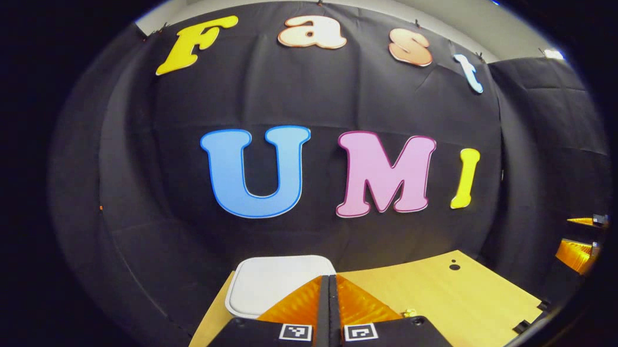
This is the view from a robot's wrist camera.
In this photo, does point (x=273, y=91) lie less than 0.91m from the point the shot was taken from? Yes.
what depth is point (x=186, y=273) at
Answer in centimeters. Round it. 61
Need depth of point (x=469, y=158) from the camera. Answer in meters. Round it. 0.57
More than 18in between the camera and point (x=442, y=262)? Yes.
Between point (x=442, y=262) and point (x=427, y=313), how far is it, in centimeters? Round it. 38
